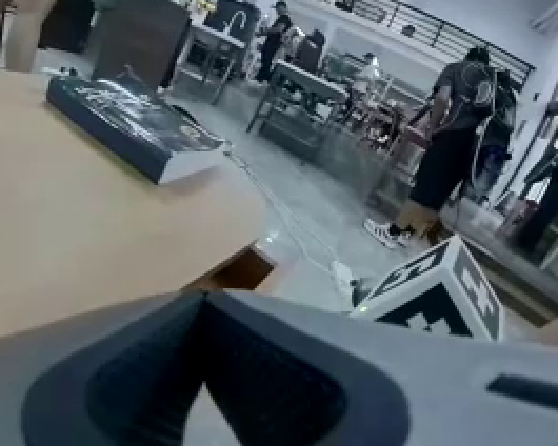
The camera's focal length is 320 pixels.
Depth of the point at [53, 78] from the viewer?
355 mm
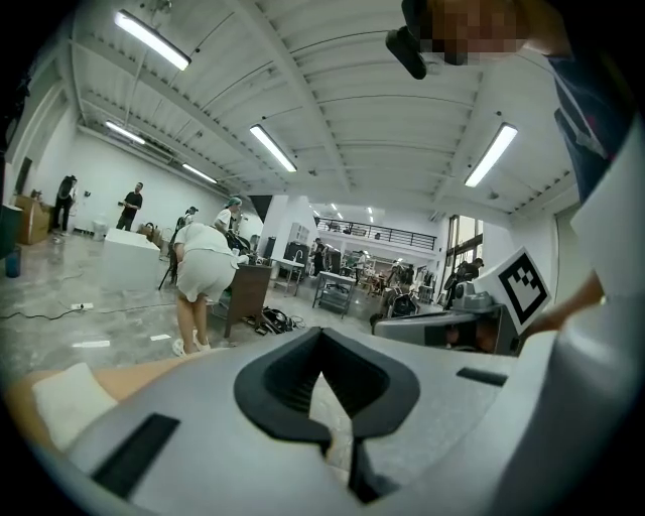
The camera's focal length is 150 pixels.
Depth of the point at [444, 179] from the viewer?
1986 mm
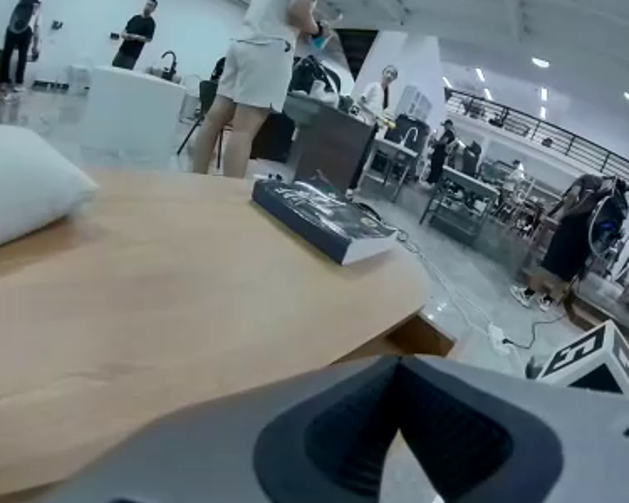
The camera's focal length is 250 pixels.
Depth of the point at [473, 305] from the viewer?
1359 mm
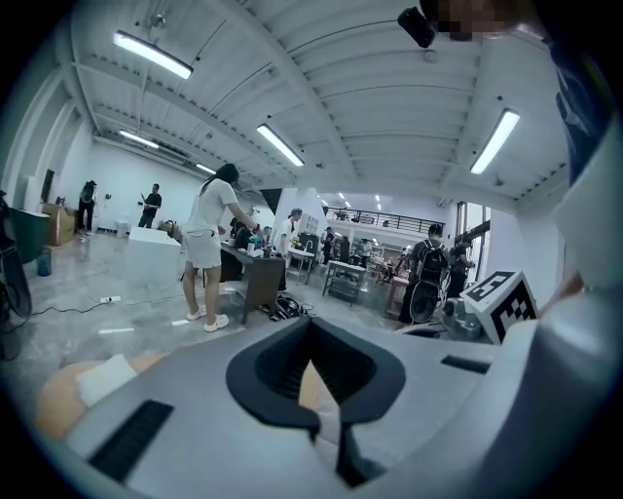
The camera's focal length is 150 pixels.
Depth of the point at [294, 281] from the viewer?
3673 mm
